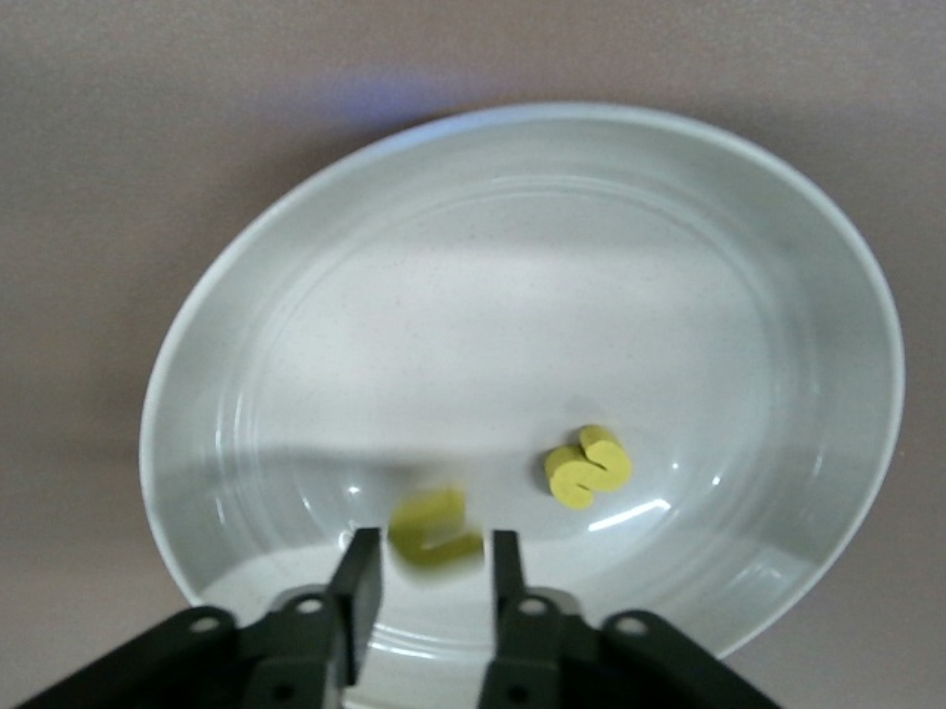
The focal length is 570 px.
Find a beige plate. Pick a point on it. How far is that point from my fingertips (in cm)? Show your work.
Where the fingertips would meet: at (439, 564), depth ~ 16.4 cm
Beige plate: at (739, 266), depth ~ 14.8 cm
Forward = object depth - fingertip depth = 14.8 - 16.4 = -1.6 cm
Right of the fingertips ~ 7.9 cm
Down from the fingertips ~ -8.3 cm
Straight-line distance = sqrt(forward**2 + right**2 + down**2) = sqrt((-1.6)**2 + 7.9**2 + (-8.3)**2) = 11.6 cm
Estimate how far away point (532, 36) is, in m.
0.125
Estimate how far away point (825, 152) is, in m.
0.142
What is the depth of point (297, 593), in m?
0.125
